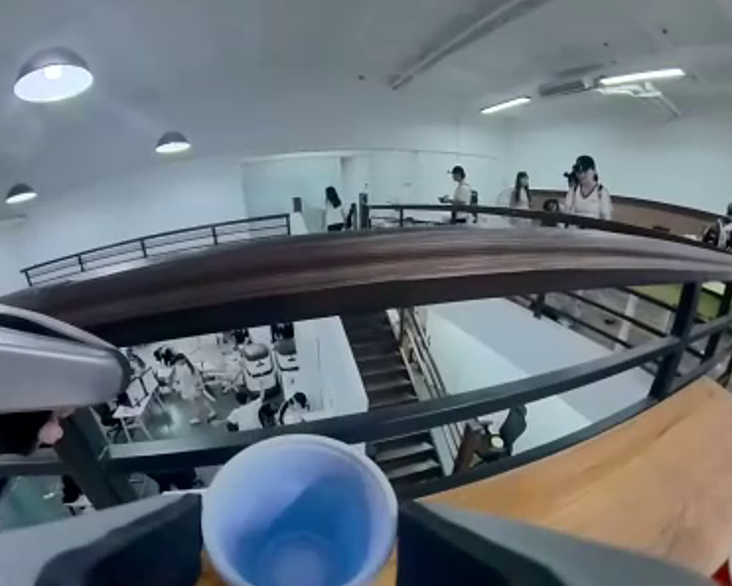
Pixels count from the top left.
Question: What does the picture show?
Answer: A wrist or gripper camera view of a cup held by a gripper near a railing, overlooking stairs and a lower floor, with people on both levels of a white-walled building.

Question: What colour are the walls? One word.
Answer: White

Question: Which is farther out, pixel (397, 320) or pixel (472, 257)?
Answer: Pixel (397, 320)

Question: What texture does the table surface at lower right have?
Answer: Light wood grain

